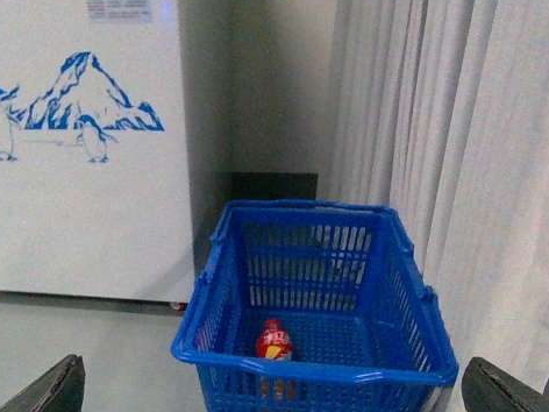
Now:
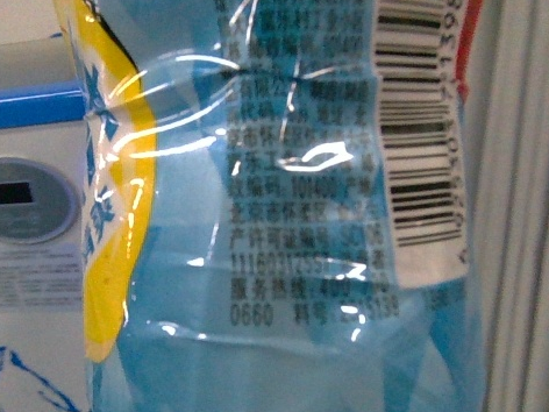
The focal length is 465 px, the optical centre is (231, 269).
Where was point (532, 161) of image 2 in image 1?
out of view
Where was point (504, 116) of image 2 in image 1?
out of view
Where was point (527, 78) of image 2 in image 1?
out of view
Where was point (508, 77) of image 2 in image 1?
out of view
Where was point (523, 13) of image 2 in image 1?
out of view
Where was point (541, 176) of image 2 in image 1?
out of view
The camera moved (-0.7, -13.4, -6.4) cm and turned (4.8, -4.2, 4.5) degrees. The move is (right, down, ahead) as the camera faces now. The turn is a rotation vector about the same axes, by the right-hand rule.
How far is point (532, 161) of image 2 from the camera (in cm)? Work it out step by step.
Match in image 1: out of view, so can't triangulate
Estimated depth ≈ 43.2 cm
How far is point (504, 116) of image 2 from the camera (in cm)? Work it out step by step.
Match in image 1: out of view, so can't triangulate
Estimated depth ≈ 44.6 cm
